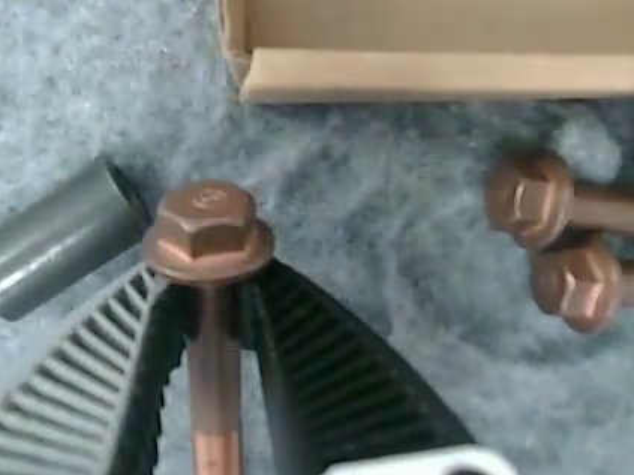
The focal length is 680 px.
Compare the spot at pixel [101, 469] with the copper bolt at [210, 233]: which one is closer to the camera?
The spot at pixel [101, 469].
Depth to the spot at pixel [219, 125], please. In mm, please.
149 mm.
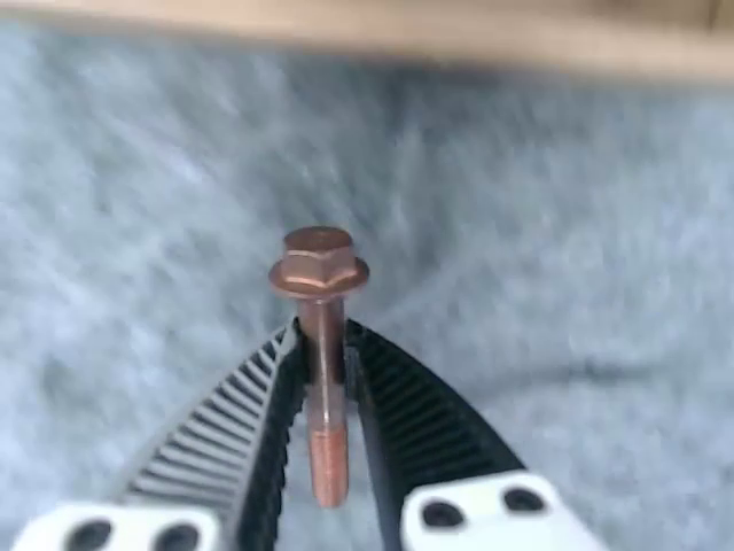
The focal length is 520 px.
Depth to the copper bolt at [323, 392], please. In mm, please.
118 mm.
